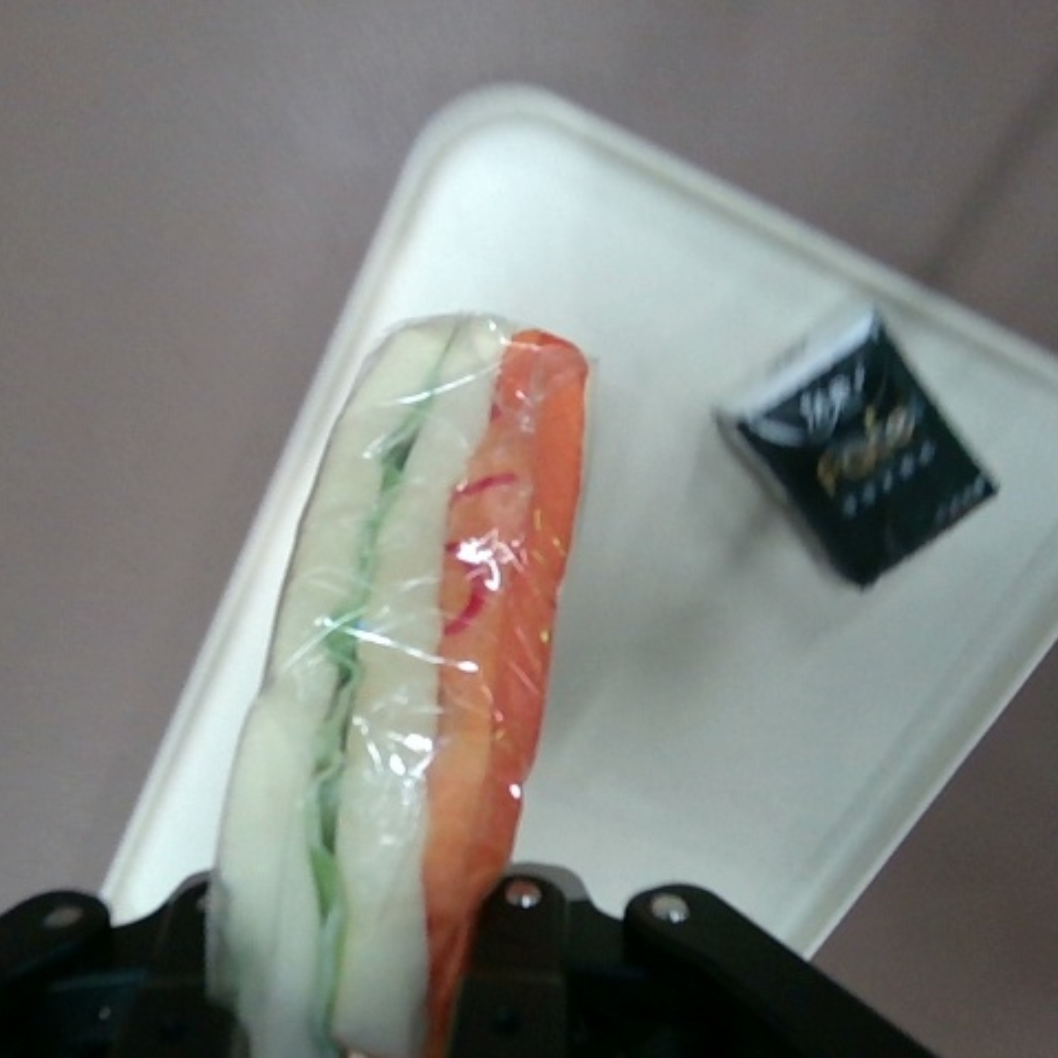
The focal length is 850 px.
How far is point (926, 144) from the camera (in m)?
0.26
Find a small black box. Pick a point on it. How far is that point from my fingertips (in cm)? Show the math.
Where the fingertips would meet: at (399, 822), depth ≈ 15.5 cm
Small black box: at (858, 444), depth ≈ 25.7 cm
Forward = object depth - fingertip depth = 25.7 - 15.5 = 10.2 cm
Right of the fingertips ≈ 13.3 cm
Down from the fingertips ≈ -8.0 cm
Straight-line distance = √(forward² + right² + down²) = √(10.2² + 13.3² + (-8.0)²) = 18.6 cm
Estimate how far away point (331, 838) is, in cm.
11.4
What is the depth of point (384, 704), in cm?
12.4
